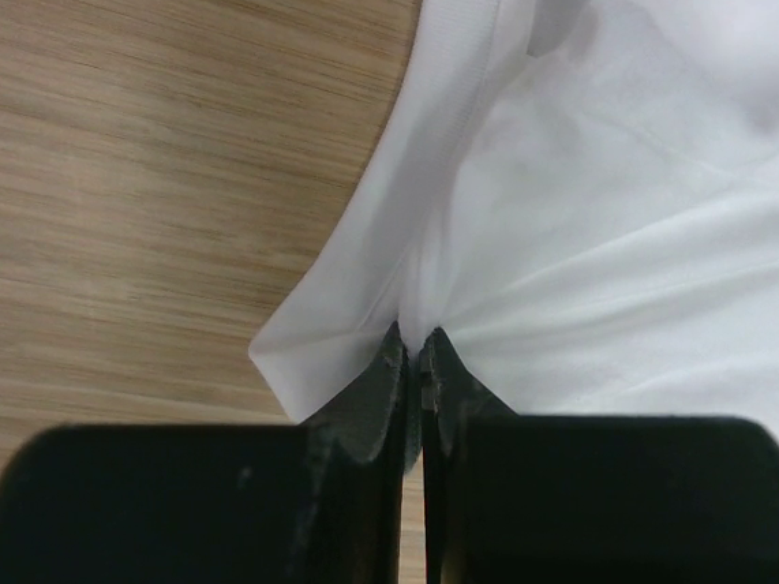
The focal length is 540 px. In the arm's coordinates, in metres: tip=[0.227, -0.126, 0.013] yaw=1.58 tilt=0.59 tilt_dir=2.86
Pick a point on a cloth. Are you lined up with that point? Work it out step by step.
Cloth: pixel (611, 190)
Going straight down, the gripper lands at: (416, 336)
Gap right in the image ≈ 0.053 m
Gap up in the image ≈ 0.041 m
Image right, in the arm's axes = (cos(yaw), sin(yaw)) = (cos(1.58), sin(1.58)) = (-0.009, 1.000)
Image up, in the arm's axes = (-sin(yaw), cos(yaw)) = (-1.000, -0.009)
Move = gap right * image right + gap up * image up = 0.053 * (-0.009, 1.000) + 0.041 * (-1.000, -0.009) = (-0.041, 0.053) m
Goal = tip + move = (0.227, -0.126) + (-0.041, 0.053) = (0.186, -0.073) m
Length of the move = sqrt((-0.041)^2 + 0.053^2) = 0.067 m
Lined up (within 0.02 m)? 0.067 >= 0.02, so no
